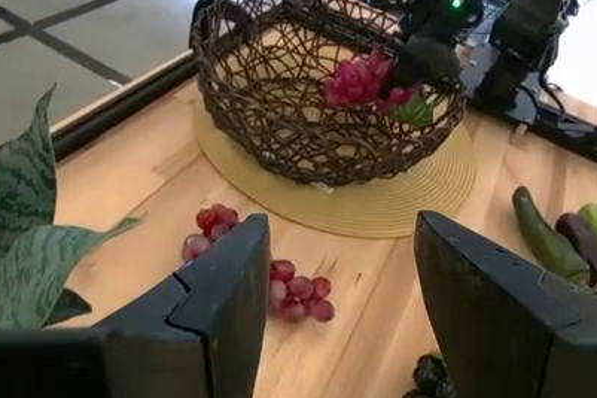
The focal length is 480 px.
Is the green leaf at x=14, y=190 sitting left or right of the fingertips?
left
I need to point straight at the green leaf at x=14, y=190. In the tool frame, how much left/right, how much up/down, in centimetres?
left by 14.7 centimetres and down by 4.1 centimetres
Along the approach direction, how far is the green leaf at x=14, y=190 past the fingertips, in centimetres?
11.3 centimetres
